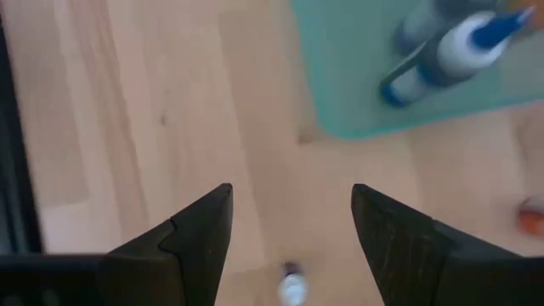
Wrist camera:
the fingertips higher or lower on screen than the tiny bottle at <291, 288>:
higher
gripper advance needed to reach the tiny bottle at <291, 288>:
2.4 inches
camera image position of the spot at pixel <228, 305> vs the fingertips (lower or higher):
lower
